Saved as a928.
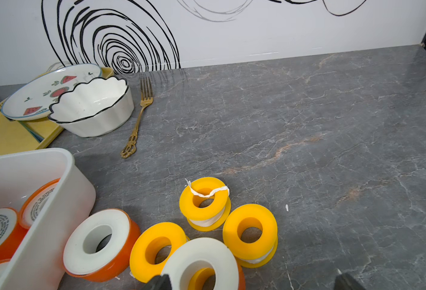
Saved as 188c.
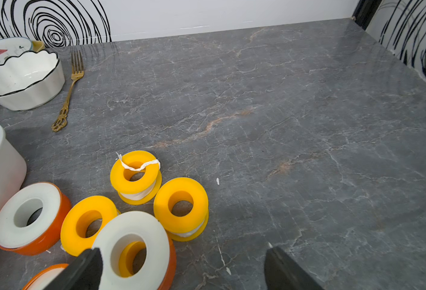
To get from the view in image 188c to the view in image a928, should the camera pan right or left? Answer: left
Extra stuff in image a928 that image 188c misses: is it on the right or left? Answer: left
